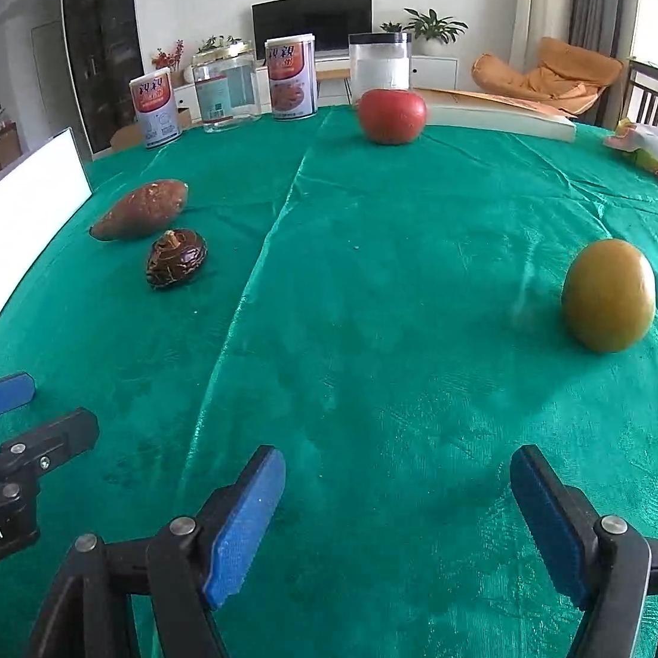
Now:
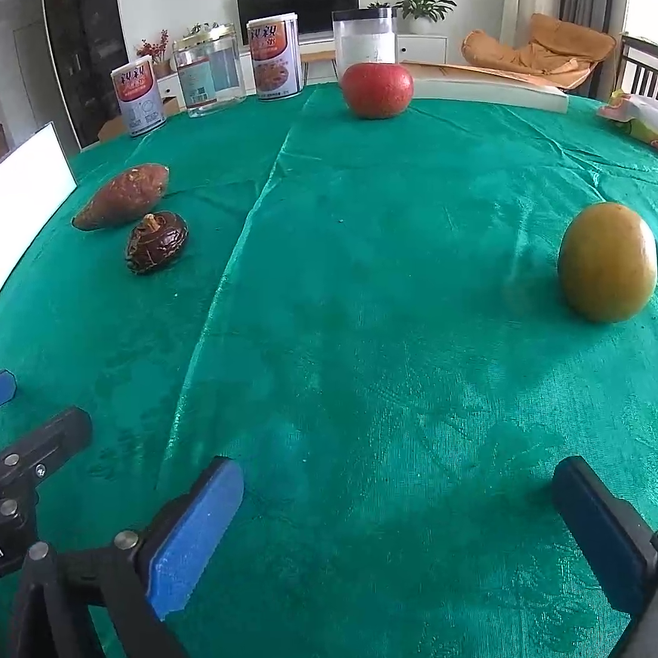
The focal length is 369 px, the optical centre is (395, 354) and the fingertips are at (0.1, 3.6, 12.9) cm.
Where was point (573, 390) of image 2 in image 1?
[574, 417]
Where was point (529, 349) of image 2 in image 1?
[534, 377]
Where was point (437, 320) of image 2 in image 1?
[447, 347]
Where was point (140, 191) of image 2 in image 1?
[159, 206]
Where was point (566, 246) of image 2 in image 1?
[571, 280]
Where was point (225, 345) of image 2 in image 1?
[244, 363]
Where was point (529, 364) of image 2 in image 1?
[533, 391]
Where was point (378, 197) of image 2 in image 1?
[392, 224]
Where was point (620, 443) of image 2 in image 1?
[616, 466]
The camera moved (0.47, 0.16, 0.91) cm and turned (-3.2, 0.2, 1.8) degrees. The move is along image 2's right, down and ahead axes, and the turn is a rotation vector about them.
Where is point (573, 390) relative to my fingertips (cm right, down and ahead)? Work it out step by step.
In image 1: (574, 417)
Lens distortion: too large to triangulate
Depth by eye ≈ 12.9 cm
Right of the camera ≈ 6.8 cm
Down from the camera ≈ 1.4 cm
From the fingertips = (right, down, depth) − fingertips = (6.8, 1.4, 12.9) − (0.1, 3.6, 12.9) = (6.7, -2.2, 0.0) cm
Between the fingers? no
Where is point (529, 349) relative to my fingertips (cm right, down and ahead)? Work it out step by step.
In image 1: (534, 377)
Lens distortion: small
Corrected for the turn = (534, 377) rotated by (3.2, -0.2, -1.8) degrees = (533, 352)
Parallax in x = 533 − 529 = 4 px, too small to triangulate
Depth by eye ≈ 14.1 cm
Right of the camera ≈ 5.4 cm
Down from the camera ≈ -0.2 cm
From the fingertips = (right, down, depth) − fingertips = (5.4, -0.2, 14.1) − (0.1, 3.6, 12.9) = (5.3, -3.8, 1.2) cm
Between the fingers? no
